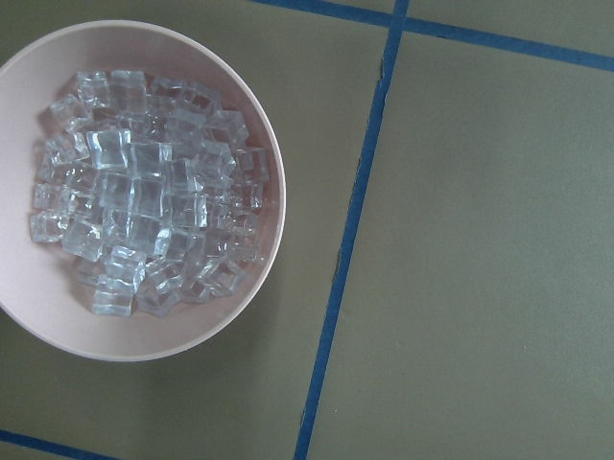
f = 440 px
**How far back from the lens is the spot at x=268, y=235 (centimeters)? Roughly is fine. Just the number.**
28

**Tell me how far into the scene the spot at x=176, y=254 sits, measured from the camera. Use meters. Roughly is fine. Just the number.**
0.31

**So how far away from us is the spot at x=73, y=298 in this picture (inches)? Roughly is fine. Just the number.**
12

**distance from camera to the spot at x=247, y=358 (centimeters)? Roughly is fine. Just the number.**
37

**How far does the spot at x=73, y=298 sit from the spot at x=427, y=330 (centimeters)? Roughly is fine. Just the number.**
27

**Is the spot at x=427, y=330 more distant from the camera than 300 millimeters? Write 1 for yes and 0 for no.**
1

